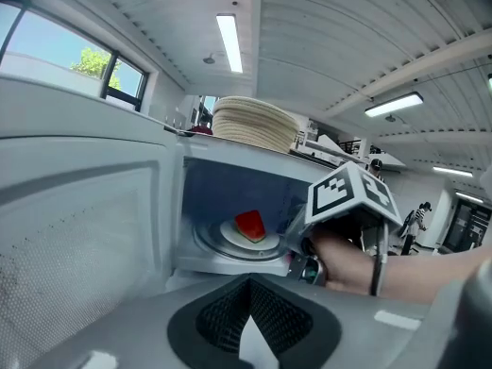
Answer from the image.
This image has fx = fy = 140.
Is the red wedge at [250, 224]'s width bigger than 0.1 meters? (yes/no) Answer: No.
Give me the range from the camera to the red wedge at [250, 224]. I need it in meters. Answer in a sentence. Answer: The camera is 0.349 meters from the red wedge at [250, 224].
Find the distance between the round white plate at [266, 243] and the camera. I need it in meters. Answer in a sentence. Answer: I'd estimate 0.337 meters.
